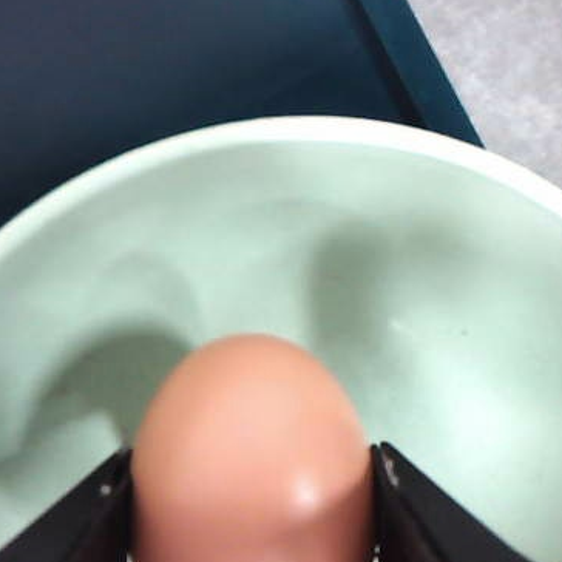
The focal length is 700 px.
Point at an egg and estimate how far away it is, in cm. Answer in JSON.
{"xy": [250, 551], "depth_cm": 10.4}
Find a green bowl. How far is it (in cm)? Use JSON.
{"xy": [502, 340], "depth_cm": 14.0}
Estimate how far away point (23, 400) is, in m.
0.14
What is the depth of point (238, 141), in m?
0.10
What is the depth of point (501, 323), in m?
0.14
